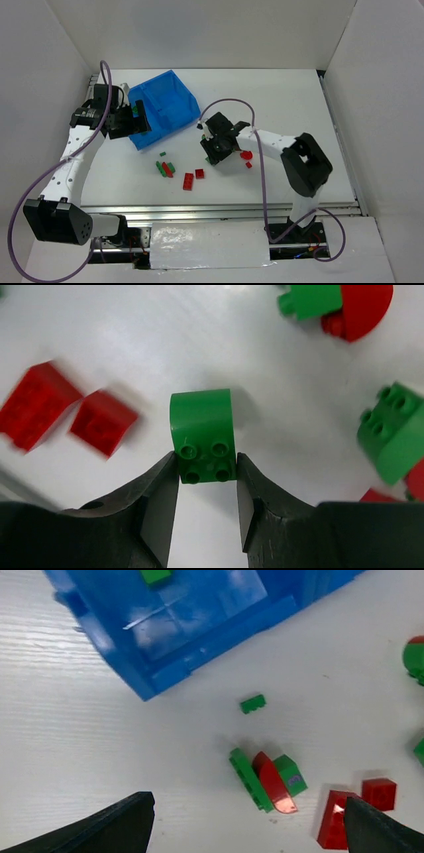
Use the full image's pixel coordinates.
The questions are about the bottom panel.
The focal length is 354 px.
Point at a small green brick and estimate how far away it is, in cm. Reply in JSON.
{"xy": [253, 704], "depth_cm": 33.4}
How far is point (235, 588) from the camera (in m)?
0.30
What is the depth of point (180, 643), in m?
0.30
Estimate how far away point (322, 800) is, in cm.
39.2
